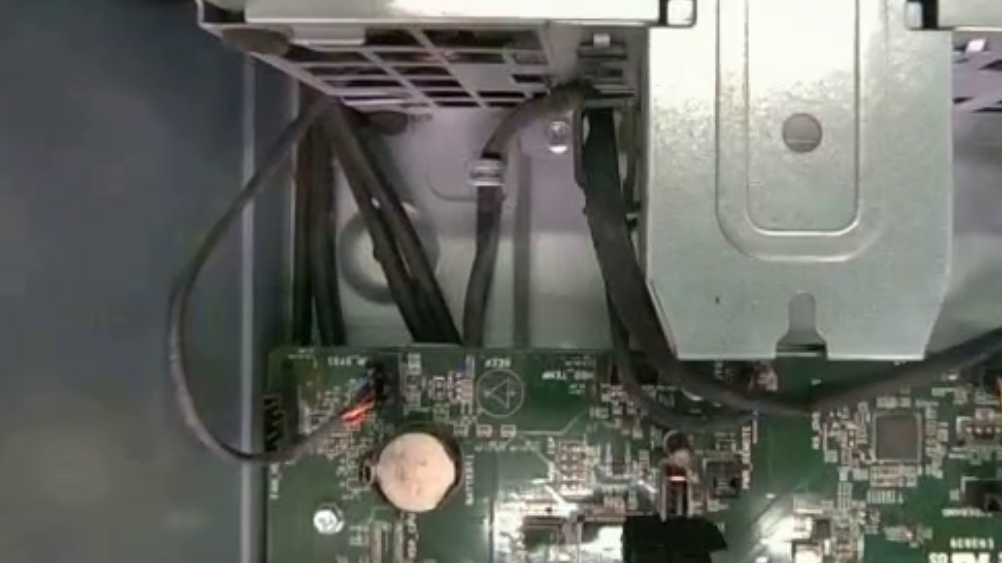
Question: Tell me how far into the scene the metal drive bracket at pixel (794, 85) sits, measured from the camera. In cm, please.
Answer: Maybe 12.8 centimeters.

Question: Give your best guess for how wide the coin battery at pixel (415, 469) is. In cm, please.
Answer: Around 2.0 centimeters across.

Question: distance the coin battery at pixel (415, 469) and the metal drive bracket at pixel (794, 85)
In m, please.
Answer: ~0.135 meters

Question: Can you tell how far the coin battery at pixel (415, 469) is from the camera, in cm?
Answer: Depth: 20.4 centimeters.

